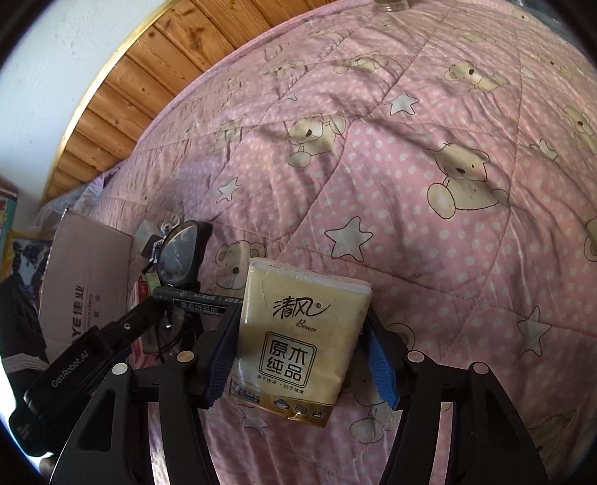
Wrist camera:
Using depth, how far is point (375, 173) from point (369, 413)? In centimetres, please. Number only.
14.4
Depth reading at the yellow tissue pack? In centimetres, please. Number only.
9.0
